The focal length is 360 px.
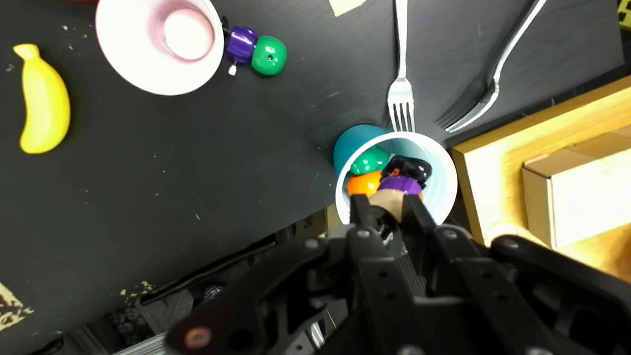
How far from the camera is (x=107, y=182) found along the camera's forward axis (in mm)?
365

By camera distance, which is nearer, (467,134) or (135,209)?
(135,209)

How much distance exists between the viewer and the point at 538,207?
0.393 metres

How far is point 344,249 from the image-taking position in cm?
12.6

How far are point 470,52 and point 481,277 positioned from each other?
1.109 ft

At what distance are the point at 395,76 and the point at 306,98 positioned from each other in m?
0.094

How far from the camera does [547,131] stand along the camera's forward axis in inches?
15.30

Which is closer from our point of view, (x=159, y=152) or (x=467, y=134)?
(x=159, y=152)

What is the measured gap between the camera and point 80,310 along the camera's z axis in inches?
16.09

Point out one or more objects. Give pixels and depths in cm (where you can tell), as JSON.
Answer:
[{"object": "yellow banana", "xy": [45, 106], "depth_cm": 31.0}, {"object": "beige-and-purple toy", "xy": [401, 185]}, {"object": "green-and-purple toy", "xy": [257, 52], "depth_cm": 31.9}, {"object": "fork", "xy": [401, 92], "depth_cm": 37.5}]

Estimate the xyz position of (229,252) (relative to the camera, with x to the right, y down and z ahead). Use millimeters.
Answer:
(-100, 84, 411)

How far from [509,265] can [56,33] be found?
15.14 inches

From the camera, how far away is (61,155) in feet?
1.150

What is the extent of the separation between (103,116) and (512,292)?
369 mm

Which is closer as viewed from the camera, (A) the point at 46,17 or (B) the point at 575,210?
(A) the point at 46,17

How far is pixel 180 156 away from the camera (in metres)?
0.367

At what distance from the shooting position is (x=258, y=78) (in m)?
0.352

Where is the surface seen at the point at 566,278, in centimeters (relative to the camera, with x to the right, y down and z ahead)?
(7.0, 2.8, 10.2)
